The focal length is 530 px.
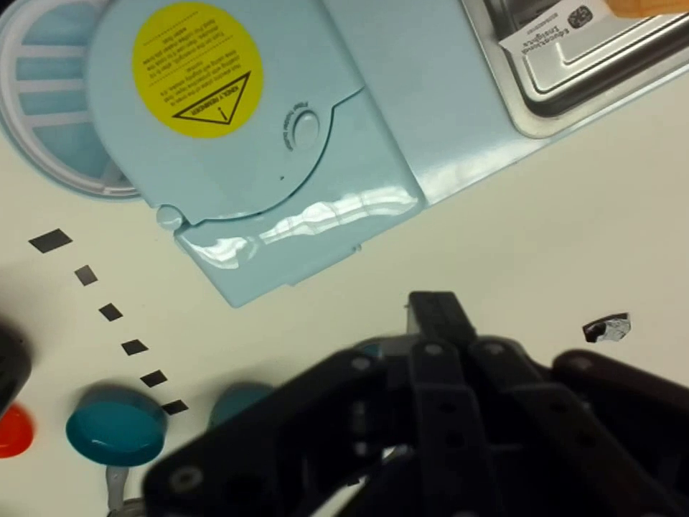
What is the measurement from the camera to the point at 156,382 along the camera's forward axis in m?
0.629

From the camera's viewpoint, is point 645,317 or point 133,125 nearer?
point 133,125

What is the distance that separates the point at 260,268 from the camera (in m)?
0.318

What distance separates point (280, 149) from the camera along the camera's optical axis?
28.2cm

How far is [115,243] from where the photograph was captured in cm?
53.3

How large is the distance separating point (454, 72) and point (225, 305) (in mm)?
388

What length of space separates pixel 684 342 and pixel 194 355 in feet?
1.889

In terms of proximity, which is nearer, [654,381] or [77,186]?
[654,381]

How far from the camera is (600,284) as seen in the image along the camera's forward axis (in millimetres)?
580

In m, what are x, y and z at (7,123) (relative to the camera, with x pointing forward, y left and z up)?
(0.287, 0.186, 0.075)

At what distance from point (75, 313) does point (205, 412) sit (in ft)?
0.651

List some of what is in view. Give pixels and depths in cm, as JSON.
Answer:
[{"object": "round button", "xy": [305, 128], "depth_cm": 27.5}]

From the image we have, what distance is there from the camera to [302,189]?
0.962 feet

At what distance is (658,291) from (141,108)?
56.3cm

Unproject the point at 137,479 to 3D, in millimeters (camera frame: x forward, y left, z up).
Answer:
(718, 285, -304)

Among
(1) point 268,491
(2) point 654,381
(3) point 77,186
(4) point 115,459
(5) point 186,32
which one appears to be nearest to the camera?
(1) point 268,491

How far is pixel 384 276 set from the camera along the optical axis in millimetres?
560

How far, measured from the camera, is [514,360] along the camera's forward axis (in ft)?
0.409
